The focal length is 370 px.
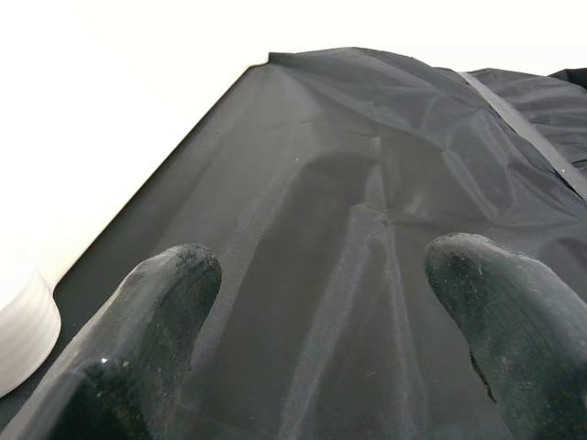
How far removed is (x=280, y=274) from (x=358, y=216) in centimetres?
6.5

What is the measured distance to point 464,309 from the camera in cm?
8.6

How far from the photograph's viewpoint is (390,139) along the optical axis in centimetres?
30.6

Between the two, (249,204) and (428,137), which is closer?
(249,204)

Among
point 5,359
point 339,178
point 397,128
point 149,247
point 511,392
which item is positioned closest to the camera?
point 511,392

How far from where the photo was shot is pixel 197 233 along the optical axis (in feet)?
0.67

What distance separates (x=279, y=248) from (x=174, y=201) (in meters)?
0.07

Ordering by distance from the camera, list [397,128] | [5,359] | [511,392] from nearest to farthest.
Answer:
[511,392] → [5,359] → [397,128]

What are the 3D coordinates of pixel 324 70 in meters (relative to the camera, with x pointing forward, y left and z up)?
(0.451, -0.036, 0.177)

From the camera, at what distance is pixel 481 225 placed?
223 millimetres

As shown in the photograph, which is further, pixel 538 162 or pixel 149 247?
pixel 538 162

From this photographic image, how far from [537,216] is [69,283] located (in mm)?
267

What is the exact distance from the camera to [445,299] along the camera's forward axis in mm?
95

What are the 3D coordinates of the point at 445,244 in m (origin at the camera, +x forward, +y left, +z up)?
(0.091, -0.037, -0.007)

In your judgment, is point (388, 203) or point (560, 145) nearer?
point (388, 203)

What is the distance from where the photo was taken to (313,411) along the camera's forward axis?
138 mm

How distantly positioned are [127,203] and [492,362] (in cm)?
20.6

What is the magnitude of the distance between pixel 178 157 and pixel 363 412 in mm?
204

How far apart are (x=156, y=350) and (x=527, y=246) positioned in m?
0.21

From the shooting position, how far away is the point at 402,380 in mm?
147

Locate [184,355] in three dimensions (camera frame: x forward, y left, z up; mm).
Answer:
(83, 25, -32)

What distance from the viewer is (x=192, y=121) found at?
30.9 cm

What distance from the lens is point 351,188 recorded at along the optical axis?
245 mm
